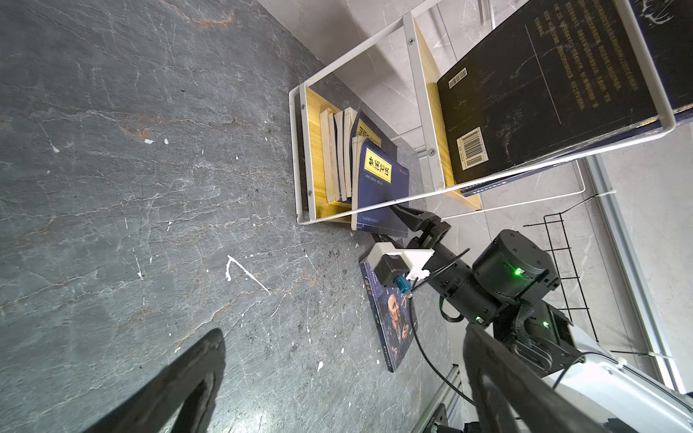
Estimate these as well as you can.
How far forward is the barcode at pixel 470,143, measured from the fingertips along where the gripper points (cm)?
It's 21.7 cm.
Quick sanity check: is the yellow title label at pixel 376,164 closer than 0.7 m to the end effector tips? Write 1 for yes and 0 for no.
1
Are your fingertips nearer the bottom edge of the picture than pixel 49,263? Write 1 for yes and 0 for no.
1.
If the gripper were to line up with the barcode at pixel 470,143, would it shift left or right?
Right, as far as I can tell.
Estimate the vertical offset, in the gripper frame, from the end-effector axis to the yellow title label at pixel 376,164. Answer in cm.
It's 3.1 cm down.
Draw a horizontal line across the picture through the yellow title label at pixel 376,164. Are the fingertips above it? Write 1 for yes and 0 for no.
0.
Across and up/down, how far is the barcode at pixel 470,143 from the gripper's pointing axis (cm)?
It's 14.7 cm right and 2.2 cm up.
